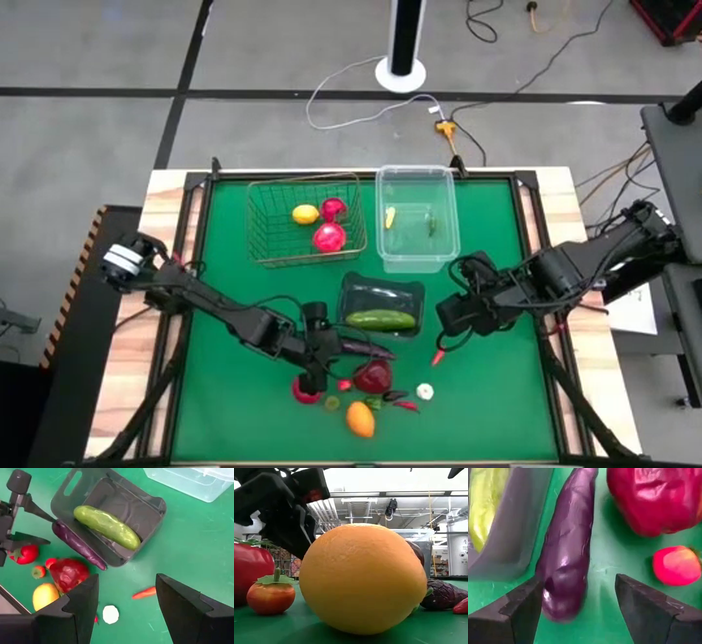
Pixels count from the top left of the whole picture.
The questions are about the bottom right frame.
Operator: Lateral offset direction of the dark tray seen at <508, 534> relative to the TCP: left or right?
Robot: left
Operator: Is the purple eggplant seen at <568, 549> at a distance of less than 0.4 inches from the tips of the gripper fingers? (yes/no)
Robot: no
